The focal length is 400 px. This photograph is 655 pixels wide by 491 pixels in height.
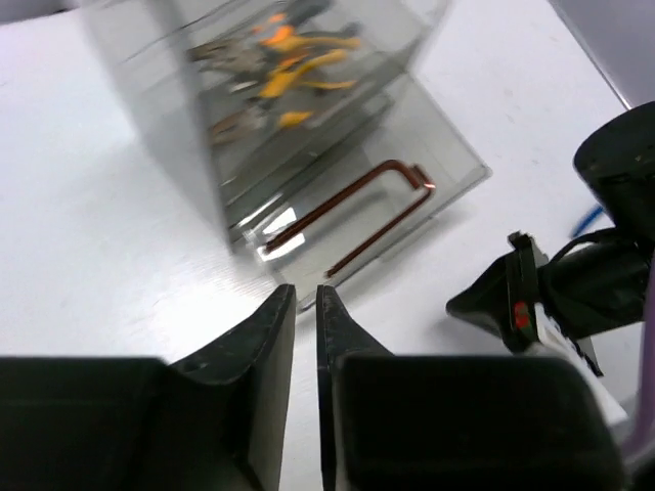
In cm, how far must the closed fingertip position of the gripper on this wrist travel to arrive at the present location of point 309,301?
28.6

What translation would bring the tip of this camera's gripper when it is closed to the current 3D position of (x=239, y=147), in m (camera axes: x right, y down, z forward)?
(-0.053, -0.091, 0.143)

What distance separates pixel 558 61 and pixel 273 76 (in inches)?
18.84

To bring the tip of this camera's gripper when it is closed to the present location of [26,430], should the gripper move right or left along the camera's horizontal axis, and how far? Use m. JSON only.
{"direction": "left", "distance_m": 0.017}

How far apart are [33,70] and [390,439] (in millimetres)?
591

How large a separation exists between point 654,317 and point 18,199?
55.7cm

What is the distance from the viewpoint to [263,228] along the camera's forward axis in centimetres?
44.7

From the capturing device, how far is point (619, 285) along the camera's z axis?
247mm

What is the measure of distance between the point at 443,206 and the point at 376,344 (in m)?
0.427

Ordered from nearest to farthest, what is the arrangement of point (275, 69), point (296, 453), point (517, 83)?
1. point (275, 69)
2. point (296, 453)
3. point (517, 83)

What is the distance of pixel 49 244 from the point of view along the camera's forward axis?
409mm

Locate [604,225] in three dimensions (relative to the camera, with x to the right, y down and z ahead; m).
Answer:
(0.368, -0.031, 0.514)

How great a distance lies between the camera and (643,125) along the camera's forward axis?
207mm

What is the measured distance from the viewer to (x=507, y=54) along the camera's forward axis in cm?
57.7

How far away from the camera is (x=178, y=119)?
36.5 cm

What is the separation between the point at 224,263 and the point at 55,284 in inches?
6.60

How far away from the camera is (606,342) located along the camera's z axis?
46.9 cm

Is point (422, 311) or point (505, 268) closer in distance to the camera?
point (505, 268)

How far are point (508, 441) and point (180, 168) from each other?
460 mm

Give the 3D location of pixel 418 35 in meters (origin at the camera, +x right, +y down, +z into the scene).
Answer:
(0.091, -0.197, 0.367)

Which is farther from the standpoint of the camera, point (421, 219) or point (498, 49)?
point (498, 49)

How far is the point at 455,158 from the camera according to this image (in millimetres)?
512

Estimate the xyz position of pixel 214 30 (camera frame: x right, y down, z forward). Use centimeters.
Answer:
(-9.1, -19.0, 34.5)

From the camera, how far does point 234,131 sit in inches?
13.10

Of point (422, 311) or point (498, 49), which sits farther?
point (498, 49)

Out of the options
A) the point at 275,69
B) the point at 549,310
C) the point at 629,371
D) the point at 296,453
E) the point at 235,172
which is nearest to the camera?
the point at 549,310

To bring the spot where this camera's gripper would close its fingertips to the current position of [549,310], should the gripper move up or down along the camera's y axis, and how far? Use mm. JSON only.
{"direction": "down", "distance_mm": 25}
